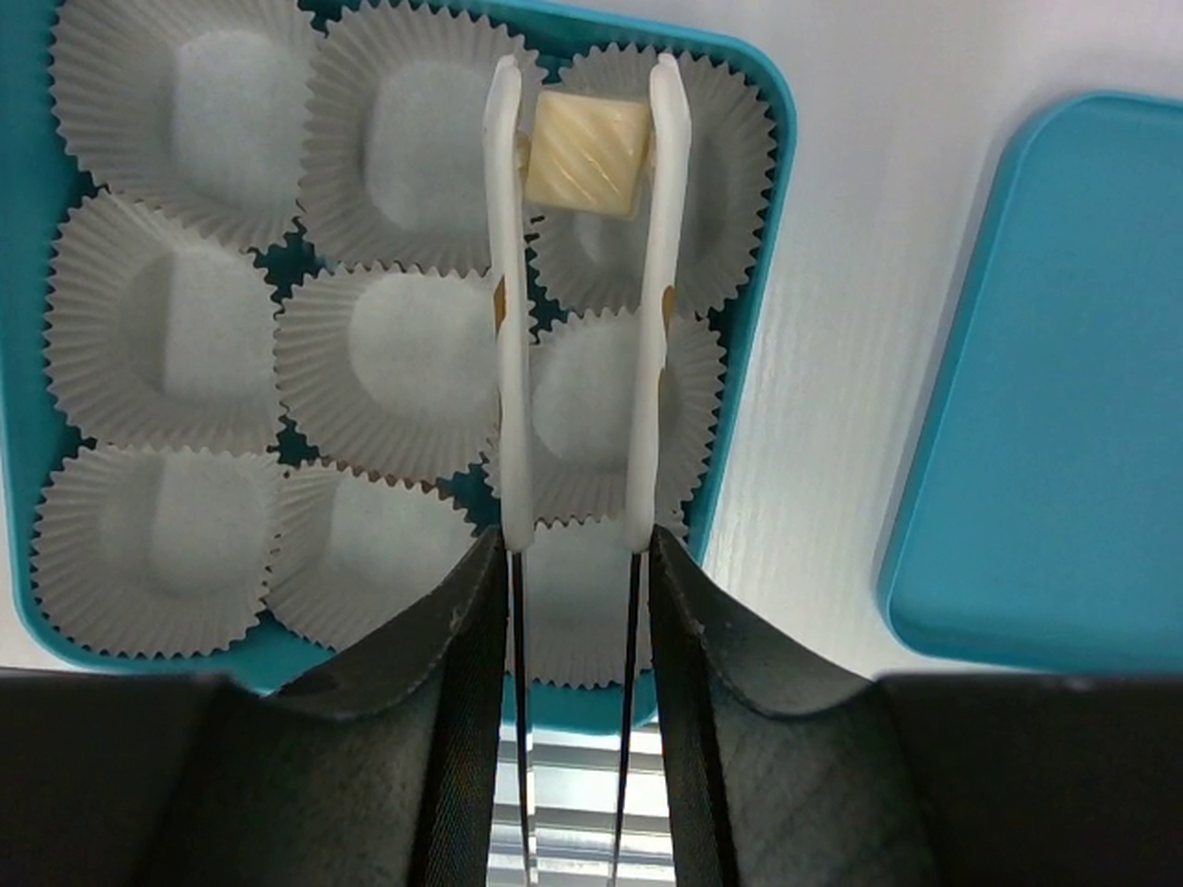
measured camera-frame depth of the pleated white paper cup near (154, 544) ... 23.4 cm
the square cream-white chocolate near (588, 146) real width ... 2.2 cm
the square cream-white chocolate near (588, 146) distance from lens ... 13.7 cm
